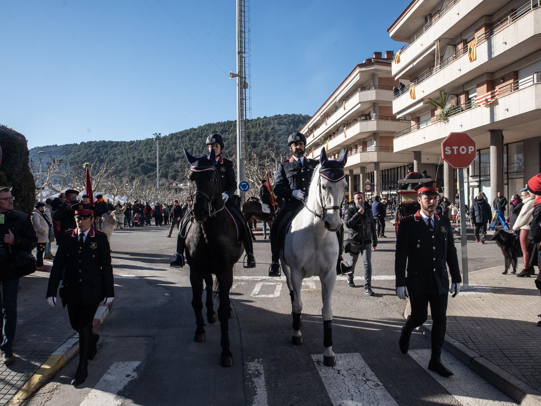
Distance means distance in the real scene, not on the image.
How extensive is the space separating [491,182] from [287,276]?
19.3m

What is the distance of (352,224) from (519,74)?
17.8 meters

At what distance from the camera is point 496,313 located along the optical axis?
6378 mm

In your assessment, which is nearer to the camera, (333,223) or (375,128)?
(333,223)

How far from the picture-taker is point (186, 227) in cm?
575

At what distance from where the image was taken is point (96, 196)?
1217 cm

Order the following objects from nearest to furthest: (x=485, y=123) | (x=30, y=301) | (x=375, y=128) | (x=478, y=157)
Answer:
(x=30, y=301) → (x=485, y=123) → (x=478, y=157) → (x=375, y=128)

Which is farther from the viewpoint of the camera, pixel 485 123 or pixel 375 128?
pixel 375 128

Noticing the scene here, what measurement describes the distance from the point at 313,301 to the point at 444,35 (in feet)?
78.4

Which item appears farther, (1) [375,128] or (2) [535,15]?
(1) [375,128]

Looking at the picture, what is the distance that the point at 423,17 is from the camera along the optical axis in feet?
94.3

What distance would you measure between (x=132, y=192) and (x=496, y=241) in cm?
6776

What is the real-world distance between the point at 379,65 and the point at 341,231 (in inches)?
1446

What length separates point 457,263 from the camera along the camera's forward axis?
4.63 metres

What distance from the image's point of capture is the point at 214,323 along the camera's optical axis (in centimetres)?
630

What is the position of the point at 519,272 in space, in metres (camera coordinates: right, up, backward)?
(6.38, -1.79, -9.76)

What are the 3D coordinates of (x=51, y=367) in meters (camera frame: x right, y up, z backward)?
(-2.66, -2.00, -4.49)

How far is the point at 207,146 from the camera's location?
6363mm

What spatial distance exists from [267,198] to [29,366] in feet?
30.0

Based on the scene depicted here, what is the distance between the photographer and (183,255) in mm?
6020

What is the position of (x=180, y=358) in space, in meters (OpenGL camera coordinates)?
(-1.19, -2.06, -4.93)

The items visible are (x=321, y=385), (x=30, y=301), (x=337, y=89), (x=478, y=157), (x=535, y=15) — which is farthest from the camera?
(x=337, y=89)

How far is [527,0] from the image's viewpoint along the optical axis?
1891 centimetres
